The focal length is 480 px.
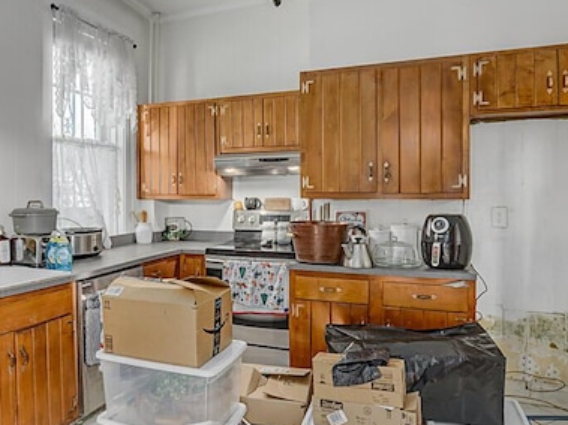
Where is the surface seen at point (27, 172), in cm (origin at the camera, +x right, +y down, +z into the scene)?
(-175, -27, 305)

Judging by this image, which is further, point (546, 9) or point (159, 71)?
point (159, 71)

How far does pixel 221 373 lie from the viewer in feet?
6.67

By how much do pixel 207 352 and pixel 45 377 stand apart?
1049 mm

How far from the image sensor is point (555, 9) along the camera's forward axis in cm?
330

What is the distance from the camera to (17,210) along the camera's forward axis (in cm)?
282

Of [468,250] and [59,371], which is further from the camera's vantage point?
[468,250]

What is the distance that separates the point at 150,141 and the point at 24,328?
2.39 metres

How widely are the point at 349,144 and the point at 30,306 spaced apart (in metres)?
2.23

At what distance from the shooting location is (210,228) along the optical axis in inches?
176

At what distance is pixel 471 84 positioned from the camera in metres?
3.13

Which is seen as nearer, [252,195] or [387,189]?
[387,189]

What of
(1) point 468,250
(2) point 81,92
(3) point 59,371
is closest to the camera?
(3) point 59,371

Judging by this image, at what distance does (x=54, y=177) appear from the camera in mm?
3329

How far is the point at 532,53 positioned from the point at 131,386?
2900 millimetres

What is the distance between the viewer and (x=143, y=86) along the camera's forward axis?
14.6 feet

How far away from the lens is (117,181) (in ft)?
13.3

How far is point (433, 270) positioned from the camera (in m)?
3.00

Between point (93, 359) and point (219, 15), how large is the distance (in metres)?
3.28

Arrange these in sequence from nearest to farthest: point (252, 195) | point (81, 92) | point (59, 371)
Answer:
point (59, 371)
point (81, 92)
point (252, 195)

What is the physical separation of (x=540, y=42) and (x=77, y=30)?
3.22m

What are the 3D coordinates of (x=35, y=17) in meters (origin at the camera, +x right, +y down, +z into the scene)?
(-1.73, -1.36, 3.09)

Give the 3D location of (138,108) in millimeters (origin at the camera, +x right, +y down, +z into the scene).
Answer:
(-1366, -977, 4313)
